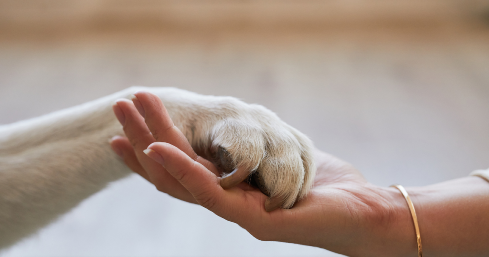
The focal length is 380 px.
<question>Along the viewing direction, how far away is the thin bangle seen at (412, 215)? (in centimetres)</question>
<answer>roughly 21.7cm</answer>
